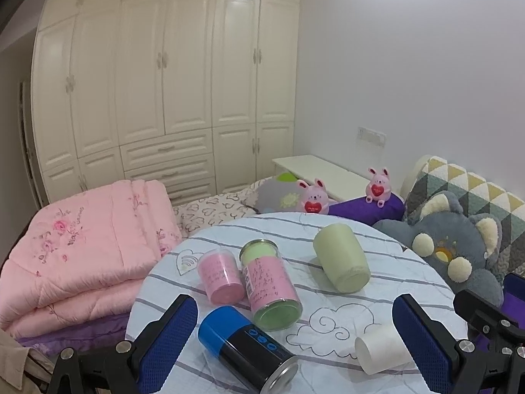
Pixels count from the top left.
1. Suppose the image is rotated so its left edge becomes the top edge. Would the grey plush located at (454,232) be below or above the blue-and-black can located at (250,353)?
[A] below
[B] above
[A] below
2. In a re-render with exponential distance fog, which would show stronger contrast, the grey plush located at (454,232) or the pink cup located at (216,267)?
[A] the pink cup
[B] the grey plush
[A] the pink cup
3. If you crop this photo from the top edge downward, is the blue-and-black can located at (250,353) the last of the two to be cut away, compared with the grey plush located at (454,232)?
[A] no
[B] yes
[B] yes
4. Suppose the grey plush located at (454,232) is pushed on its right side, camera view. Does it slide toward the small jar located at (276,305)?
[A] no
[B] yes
[B] yes
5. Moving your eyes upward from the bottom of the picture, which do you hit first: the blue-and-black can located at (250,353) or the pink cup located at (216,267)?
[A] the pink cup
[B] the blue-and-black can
[B] the blue-and-black can
